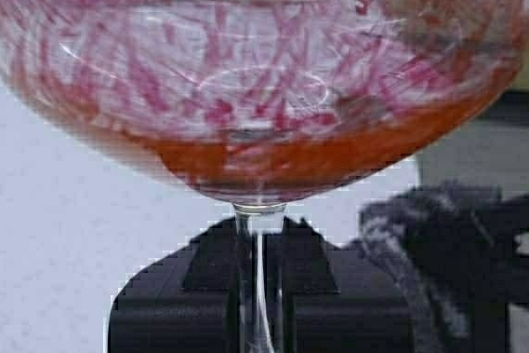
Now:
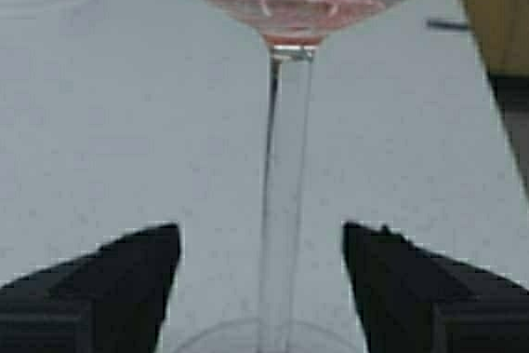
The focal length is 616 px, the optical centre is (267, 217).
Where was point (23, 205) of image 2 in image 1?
out of view
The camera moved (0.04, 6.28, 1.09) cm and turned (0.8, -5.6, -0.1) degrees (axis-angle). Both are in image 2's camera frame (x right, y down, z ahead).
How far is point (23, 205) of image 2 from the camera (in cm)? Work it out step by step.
Match in image 1: out of view, so can't triangulate
Estimated depth ≈ 24.8 cm
